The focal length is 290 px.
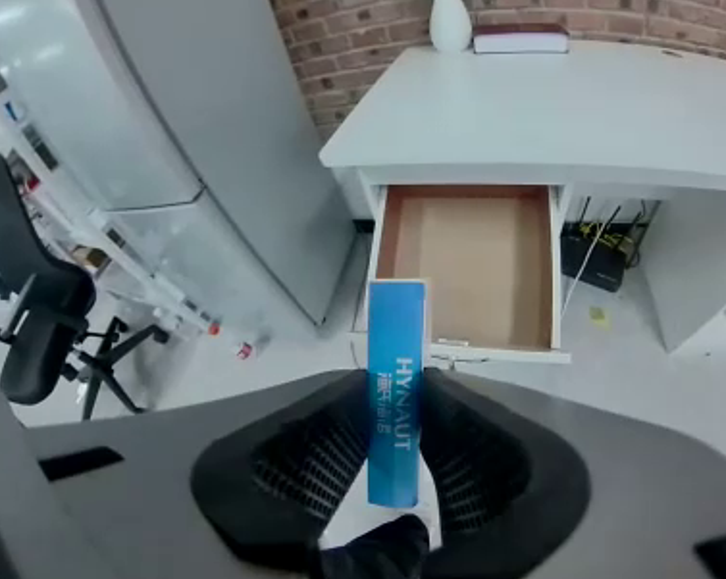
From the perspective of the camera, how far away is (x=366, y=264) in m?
1.322

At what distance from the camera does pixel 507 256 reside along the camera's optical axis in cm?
51.8

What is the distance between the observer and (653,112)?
0.926ft

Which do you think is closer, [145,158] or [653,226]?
[145,158]

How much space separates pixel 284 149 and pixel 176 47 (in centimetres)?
43.3

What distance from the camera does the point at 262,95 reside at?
686 millimetres

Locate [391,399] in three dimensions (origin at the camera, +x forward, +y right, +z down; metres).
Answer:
(0.118, 0.011, 0.045)

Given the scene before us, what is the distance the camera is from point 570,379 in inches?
32.40

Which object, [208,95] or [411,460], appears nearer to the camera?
[411,460]

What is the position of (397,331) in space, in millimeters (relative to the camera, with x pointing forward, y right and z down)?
(106, 12, 15)

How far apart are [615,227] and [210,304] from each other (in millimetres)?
1663

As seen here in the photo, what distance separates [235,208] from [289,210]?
0.240 meters

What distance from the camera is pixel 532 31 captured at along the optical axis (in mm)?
447

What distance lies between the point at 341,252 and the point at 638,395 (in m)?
1.253

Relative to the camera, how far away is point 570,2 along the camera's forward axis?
43.1cm

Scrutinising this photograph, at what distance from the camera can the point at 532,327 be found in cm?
48.8

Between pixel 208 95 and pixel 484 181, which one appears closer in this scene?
pixel 484 181

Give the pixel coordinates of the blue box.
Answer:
(395, 385)
